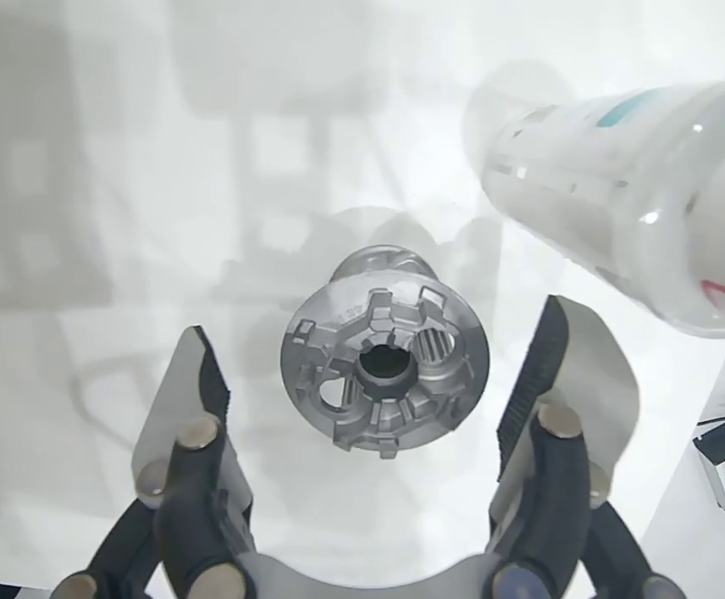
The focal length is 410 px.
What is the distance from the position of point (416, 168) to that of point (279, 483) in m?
0.167

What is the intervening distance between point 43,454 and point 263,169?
0.187 m

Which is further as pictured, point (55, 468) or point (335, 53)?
point (55, 468)

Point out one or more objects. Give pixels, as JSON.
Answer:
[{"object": "white bottle", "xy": [663, 192]}]

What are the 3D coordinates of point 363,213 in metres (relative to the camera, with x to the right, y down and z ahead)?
(0.000, -0.029, 0.153)

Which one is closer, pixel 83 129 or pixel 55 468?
pixel 83 129

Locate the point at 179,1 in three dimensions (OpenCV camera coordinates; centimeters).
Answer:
(-5.8, -9.3, 12.9)

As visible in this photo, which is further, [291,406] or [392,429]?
[291,406]

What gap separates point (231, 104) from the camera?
14.1 cm

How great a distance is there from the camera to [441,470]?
20.1 cm

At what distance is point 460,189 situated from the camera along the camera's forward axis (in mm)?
147

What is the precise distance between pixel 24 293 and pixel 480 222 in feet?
0.616

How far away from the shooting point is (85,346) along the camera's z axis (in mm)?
185

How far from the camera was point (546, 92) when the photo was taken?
13.1 cm

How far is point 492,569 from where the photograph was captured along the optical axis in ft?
0.197

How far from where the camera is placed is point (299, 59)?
0.439ft

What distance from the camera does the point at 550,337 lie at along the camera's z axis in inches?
3.68

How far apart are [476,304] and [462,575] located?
0.378 feet
